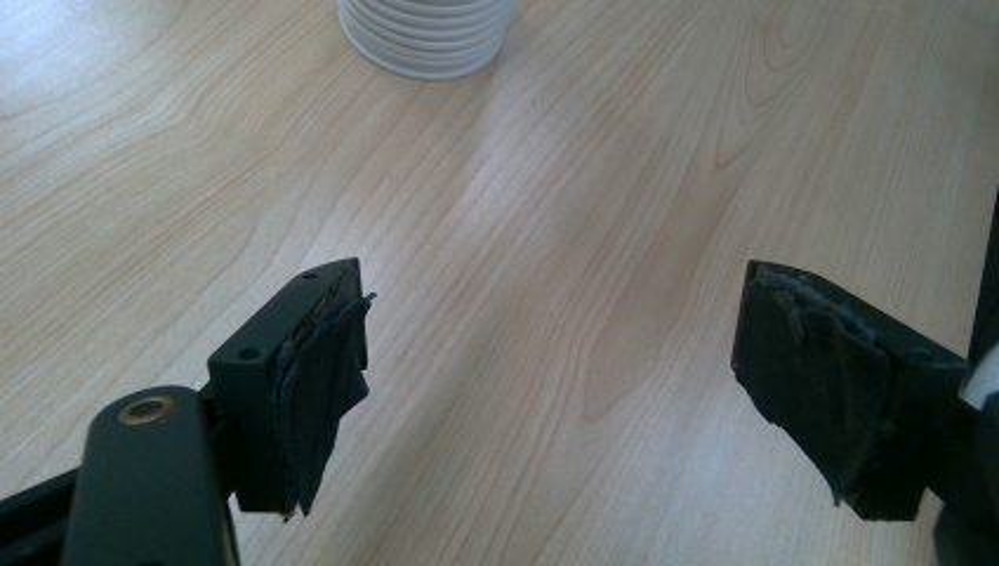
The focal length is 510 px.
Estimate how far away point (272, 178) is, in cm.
18.2
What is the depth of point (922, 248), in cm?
22.8
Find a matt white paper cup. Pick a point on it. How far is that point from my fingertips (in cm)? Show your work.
Where the fingertips would meet: at (545, 292), depth ≈ 11.2 cm
Matt white paper cup: at (432, 41), depth ≈ 19.5 cm
Ahead = object depth - fingertip depth = 19.5 - 11.2 = 8.3 cm
Right of the fingertips ≈ -3.6 cm
Down from the fingertips ≈ -9.4 cm
Straight-line distance = √(ahead² + right² + down²) = √(8.3² + (-3.6)² + (-9.4)²) = 13.0 cm
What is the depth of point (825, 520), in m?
0.173
